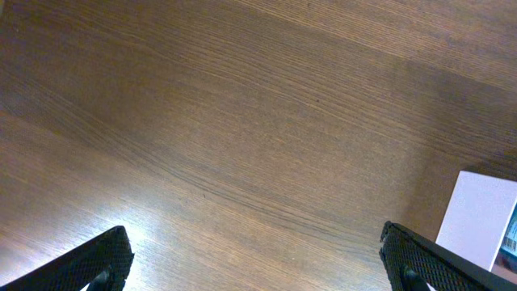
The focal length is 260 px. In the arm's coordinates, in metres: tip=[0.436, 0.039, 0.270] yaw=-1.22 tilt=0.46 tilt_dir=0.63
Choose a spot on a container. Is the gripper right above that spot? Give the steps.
Container: at (484, 220)
Where the gripper would land: (284, 166)
Gap right in the image: about 0.215 m
Gap up in the image: about -0.046 m
Image right, in the arm's axes = (cos(yaw), sin(yaw)) = (cos(-1.22), sin(-1.22)) = (0.344, -0.939)
Image up, in the arm's axes = (-sin(yaw), cos(yaw)) = (0.939, 0.344)
Move = gap right * image right + gap up * image up = 0.215 * (0.344, -0.939) + (-0.046) * (0.939, 0.344) = (0.031, -0.218) m
Target = tip + move = (0.436, 0.039) + (0.031, -0.218) = (0.467, -0.179) m
Distance to move = sqrt(0.031^2 + (-0.218)^2) = 0.220 m
Lined up (within 0.02 m)? 0.220 >= 0.02, so no
